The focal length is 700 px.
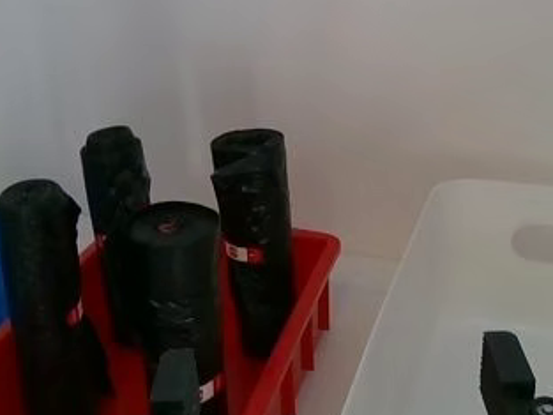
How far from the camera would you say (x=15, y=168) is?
721 mm

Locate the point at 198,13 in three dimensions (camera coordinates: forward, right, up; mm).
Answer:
(572, -64, 162)

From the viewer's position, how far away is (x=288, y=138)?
0.601 m

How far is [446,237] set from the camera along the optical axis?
0.494 metres

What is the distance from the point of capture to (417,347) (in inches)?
18.33

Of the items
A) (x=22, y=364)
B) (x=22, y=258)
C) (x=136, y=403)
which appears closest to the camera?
(x=22, y=258)

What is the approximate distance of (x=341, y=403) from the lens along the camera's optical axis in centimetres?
46.5

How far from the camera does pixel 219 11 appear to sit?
1.852 ft

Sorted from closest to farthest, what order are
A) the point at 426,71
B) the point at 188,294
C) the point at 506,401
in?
the point at 506,401 → the point at 188,294 → the point at 426,71

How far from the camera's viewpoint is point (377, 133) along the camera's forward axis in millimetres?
571

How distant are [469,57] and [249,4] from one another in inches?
7.07

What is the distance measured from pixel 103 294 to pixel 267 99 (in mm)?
207

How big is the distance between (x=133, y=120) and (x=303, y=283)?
0.803 feet

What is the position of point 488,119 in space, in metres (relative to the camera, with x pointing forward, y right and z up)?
(0.532, 0.166, 0.069)

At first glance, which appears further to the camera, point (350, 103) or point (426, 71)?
point (350, 103)

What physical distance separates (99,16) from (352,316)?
13.14 inches

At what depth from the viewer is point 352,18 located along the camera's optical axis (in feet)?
1.738

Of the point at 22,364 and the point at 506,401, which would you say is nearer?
the point at 506,401

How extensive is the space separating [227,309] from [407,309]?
0.157m

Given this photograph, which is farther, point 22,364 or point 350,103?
point 350,103

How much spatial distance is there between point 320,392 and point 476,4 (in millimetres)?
296

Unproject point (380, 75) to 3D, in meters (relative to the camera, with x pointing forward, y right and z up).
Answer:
(0.544, 0.083, 0.106)

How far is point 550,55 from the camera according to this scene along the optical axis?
1.609ft
